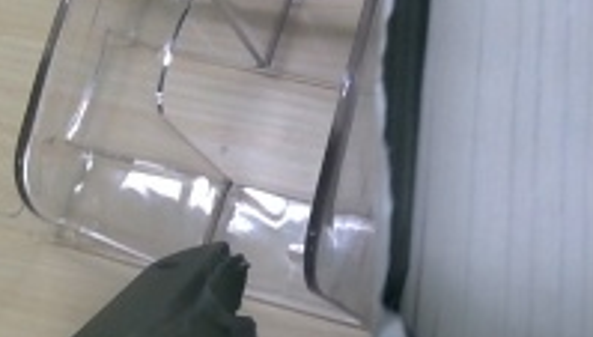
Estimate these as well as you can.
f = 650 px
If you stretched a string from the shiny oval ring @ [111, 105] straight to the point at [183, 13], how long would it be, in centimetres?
not visible
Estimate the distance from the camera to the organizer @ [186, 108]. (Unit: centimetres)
31.8 cm
